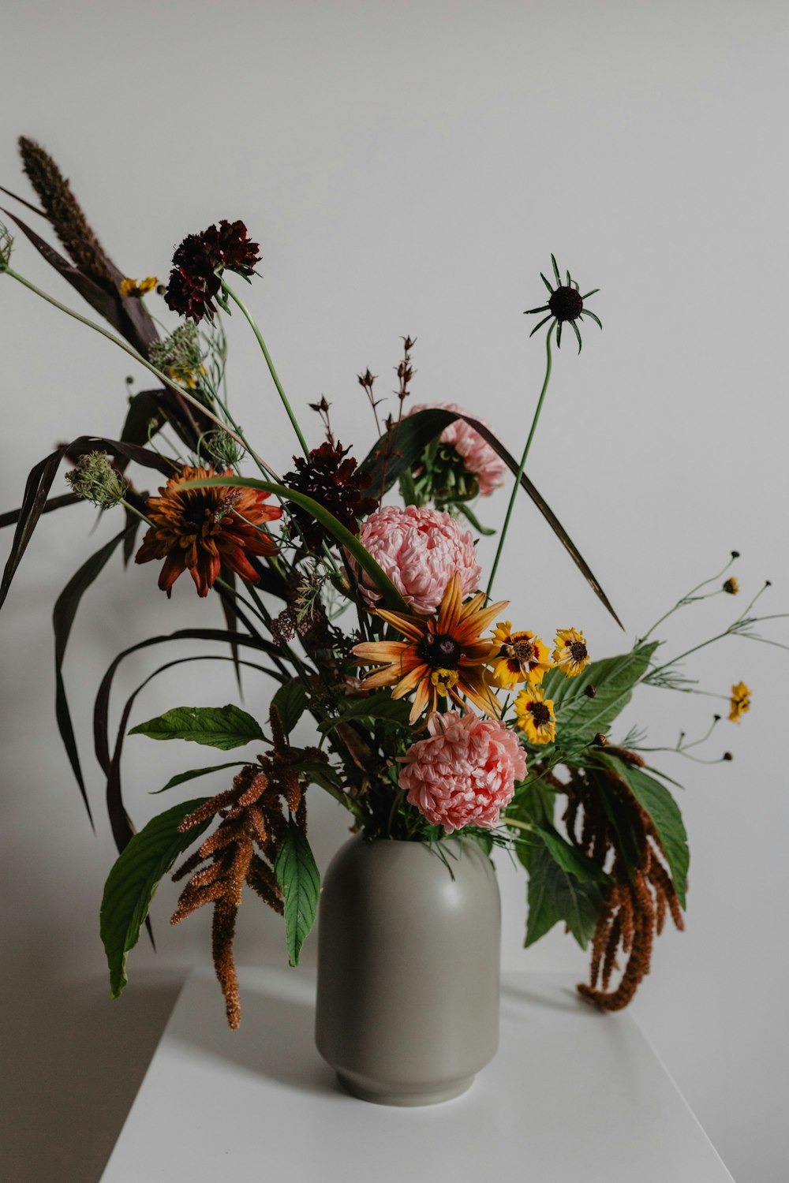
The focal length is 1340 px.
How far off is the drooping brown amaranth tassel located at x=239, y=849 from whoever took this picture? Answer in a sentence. The drooping brown amaranth tassel located at x=239, y=849 has a depth from the camera of 0.934 m.
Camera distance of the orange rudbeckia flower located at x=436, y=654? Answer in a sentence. From the lens, the orange rudbeckia flower located at x=436, y=654 is about 0.867 m away.
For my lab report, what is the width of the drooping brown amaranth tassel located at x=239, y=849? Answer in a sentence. The true width of the drooping brown amaranth tassel located at x=239, y=849 is 0.070 m.
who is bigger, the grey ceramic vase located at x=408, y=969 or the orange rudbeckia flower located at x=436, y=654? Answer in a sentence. Setting the grey ceramic vase located at x=408, y=969 against the orange rudbeckia flower located at x=436, y=654, the bigger one is the grey ceramic vase.
